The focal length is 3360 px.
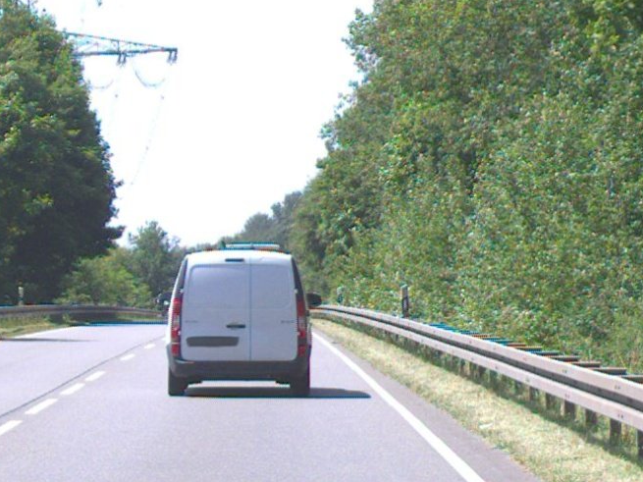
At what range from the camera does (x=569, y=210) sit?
50.5 meters

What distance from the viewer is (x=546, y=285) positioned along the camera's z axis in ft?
169

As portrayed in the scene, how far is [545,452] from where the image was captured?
2730cm

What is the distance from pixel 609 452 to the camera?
25539 mm

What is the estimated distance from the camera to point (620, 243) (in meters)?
49.4

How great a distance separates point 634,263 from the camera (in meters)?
48.6

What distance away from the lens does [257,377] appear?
132ft

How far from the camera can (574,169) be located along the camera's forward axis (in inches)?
2082
